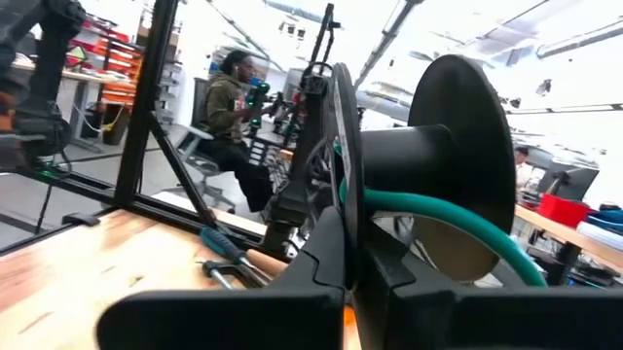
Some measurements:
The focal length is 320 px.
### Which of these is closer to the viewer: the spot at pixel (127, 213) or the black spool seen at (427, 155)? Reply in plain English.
Closer: the black spool seen at (427, 155)

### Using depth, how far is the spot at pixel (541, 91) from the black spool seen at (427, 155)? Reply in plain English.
I'd say 625 centimeters.

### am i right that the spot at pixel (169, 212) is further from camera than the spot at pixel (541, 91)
Nope.

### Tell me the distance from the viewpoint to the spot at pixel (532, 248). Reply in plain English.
Maybe 180 centimeters.

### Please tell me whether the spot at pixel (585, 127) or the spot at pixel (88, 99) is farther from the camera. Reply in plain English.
The farther one is the spot at pixel (585, 127).

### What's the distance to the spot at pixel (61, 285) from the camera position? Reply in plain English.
44 centimeters from the camera.

